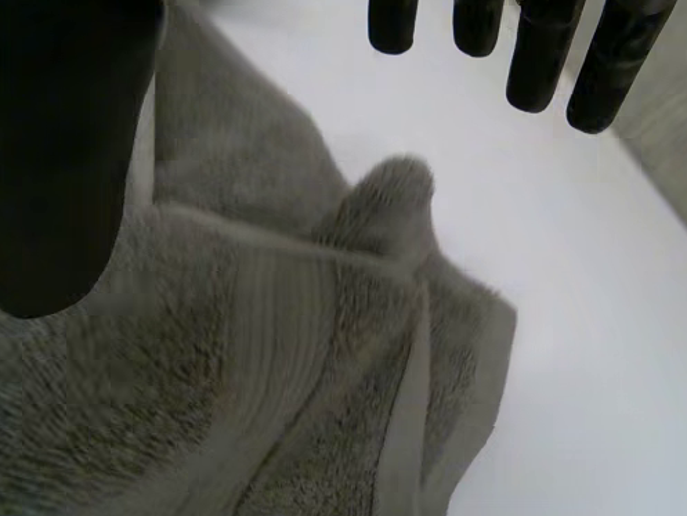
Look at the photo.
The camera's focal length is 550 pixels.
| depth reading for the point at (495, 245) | 36.5 centimetres |
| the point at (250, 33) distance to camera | 37.1 centimetres |
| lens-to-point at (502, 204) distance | 39.9 centimetres |
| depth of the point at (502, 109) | 49.3 centimetres |
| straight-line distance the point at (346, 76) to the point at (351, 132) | 5.9 centimetres |
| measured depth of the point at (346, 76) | 39.6 centimetres |
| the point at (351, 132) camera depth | 36.2 centimetres |
